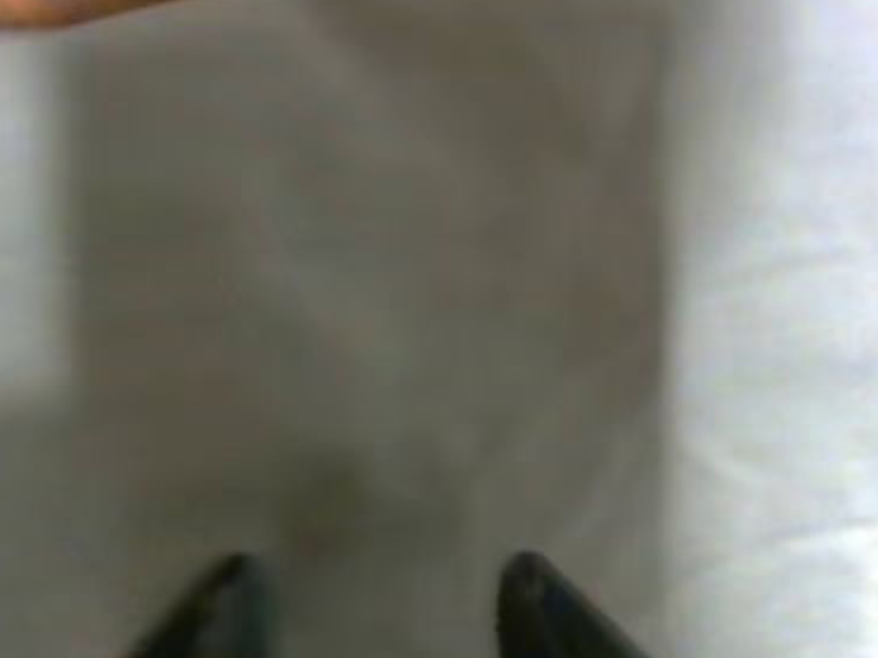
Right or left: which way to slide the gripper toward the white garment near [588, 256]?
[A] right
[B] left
A
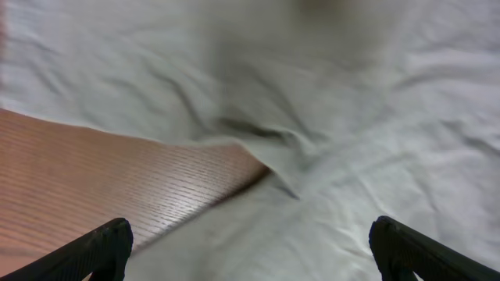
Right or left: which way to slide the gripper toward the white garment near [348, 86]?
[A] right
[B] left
A
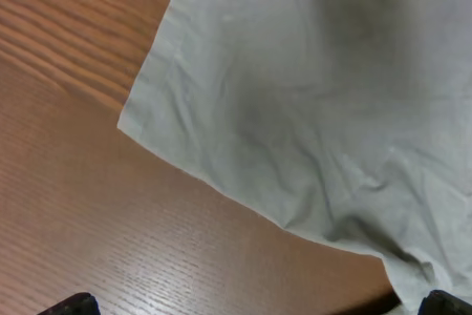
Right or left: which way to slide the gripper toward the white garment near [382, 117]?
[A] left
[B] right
B
